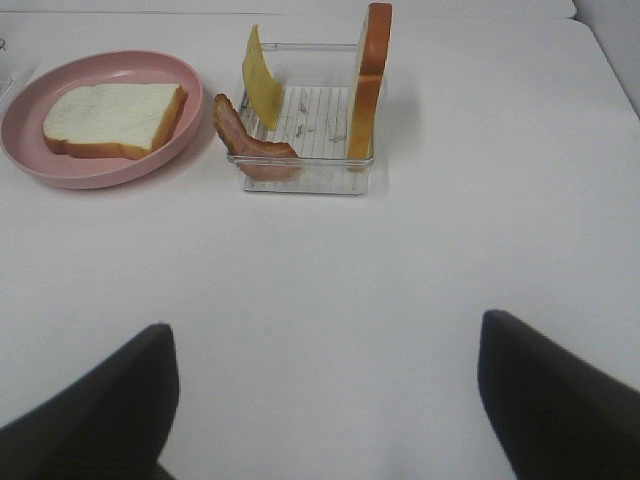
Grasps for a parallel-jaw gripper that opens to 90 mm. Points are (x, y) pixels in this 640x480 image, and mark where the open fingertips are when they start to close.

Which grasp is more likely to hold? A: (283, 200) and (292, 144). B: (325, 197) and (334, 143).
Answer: A

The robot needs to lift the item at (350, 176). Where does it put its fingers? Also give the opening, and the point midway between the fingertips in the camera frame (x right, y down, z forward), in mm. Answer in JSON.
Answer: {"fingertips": [[264, 200], [304, 145]], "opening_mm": 80, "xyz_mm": [-33, -47, 473]}

